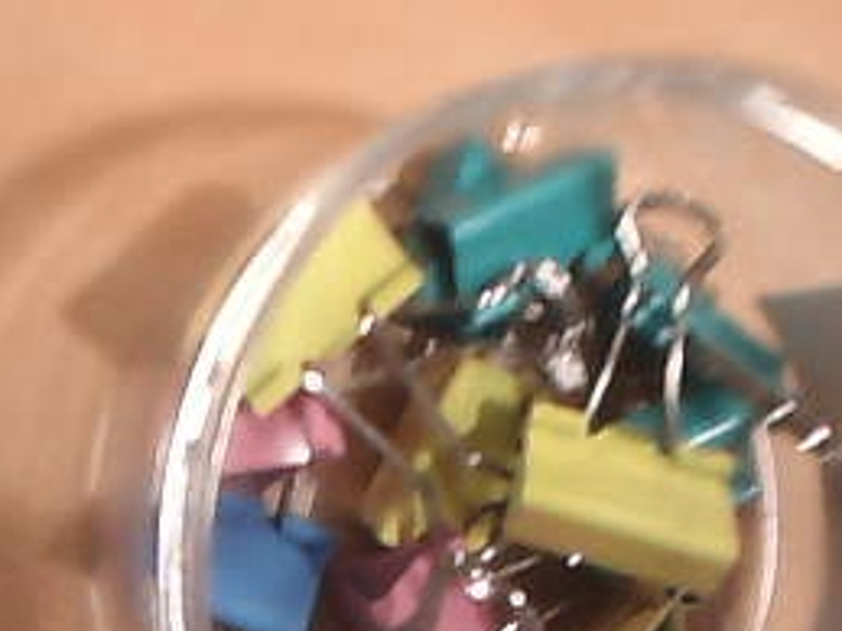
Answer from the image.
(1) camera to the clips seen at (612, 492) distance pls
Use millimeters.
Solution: Looks like 169 millimeters.
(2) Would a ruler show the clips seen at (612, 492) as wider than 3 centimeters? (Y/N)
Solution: N
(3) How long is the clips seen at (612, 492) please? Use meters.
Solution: Roughly 0.027 meters.
